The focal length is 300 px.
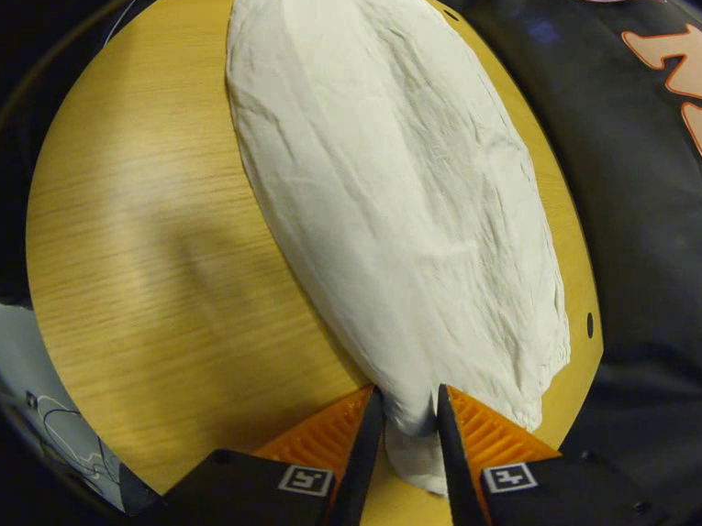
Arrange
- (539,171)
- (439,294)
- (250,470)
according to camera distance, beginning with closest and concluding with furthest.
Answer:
(250,470) < (439,294) < (539,171)

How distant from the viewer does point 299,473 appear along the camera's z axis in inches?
2.50

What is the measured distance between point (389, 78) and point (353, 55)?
0.038 m

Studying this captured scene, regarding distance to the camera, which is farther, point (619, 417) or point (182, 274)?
point (619, 417)

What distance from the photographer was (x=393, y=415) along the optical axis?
127 millimetres

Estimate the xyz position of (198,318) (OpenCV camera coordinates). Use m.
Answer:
(-0.064, 0.025, 0.108)

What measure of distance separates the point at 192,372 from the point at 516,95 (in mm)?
727

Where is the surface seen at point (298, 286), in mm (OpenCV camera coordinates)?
(-25, 12, 136)

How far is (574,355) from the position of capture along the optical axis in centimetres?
34.7

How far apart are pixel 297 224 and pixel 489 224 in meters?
0.142

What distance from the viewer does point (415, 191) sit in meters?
0.180

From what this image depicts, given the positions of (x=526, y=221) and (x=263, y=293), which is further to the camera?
(x=526, y=221)

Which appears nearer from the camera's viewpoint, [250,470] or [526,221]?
[250,470]

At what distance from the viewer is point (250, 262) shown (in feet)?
0.413

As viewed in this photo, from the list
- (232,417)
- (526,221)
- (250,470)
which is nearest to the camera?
(250,470)

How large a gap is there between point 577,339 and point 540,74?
0.695m

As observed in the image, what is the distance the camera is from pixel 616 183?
0.415m

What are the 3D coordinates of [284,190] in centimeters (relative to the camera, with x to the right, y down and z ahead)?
(-3.2, -3.8, 13.3)

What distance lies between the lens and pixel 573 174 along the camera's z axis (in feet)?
1.657

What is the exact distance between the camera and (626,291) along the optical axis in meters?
0.443

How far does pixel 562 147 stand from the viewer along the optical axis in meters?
0.507

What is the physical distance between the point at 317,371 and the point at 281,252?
6.5 centimetres

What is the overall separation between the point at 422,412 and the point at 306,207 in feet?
0.417
